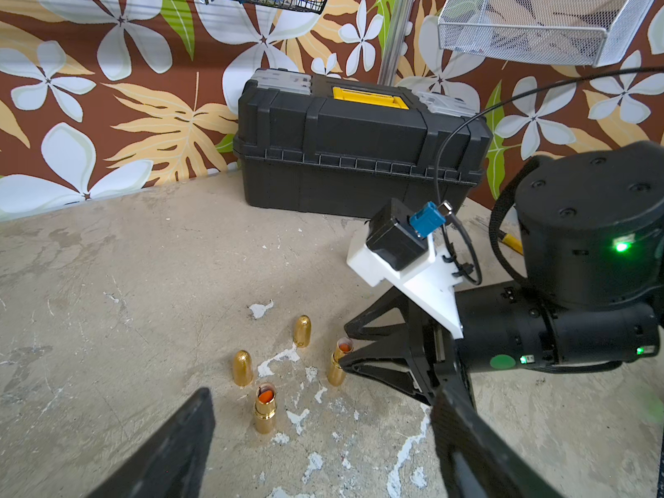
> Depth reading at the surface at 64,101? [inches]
15.6
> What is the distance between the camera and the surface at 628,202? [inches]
4.9
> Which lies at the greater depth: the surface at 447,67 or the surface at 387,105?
surface at 447,67
